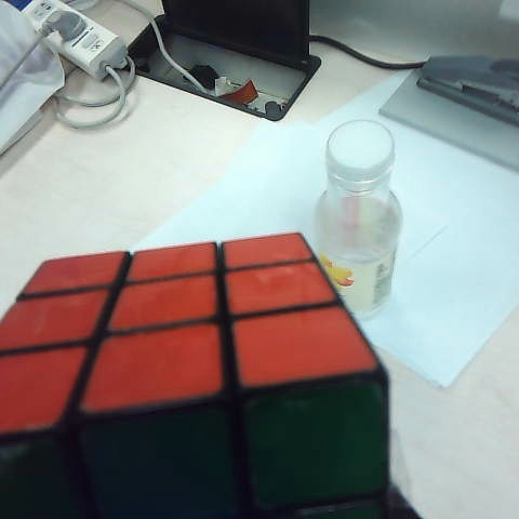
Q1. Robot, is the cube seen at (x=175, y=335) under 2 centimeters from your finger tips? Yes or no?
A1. no

